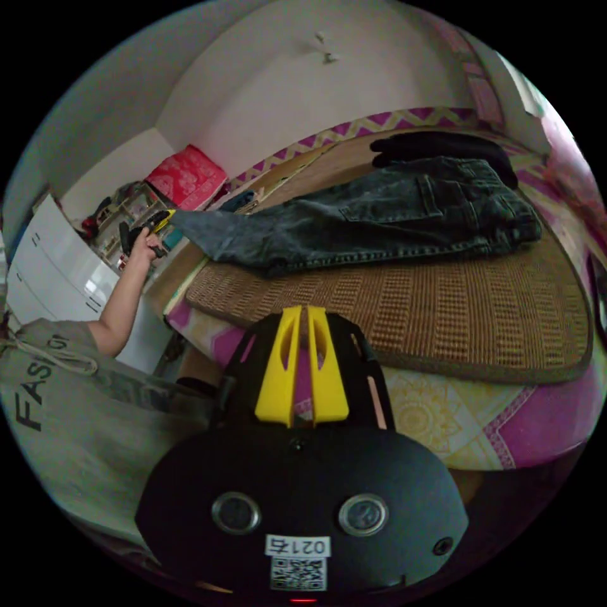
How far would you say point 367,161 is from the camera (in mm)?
1004
